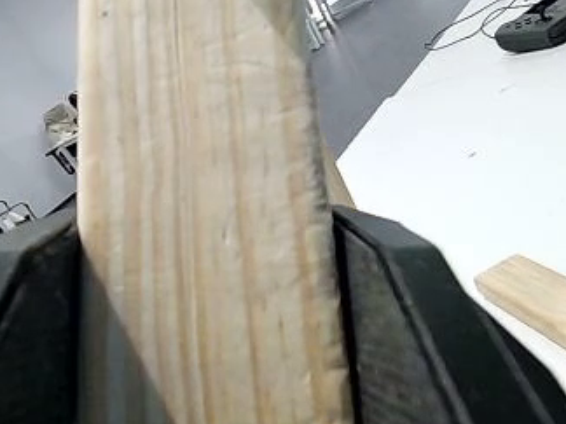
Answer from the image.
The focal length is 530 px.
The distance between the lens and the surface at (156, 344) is 3.0 inches.
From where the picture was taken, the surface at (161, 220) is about 3.2 inches away.
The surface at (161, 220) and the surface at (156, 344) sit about 0.7 inches from each other.
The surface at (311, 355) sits 3.0 inches from the camera.
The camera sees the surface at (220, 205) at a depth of 3.2 inches.
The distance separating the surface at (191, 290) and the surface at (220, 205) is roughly 0.6 inches.
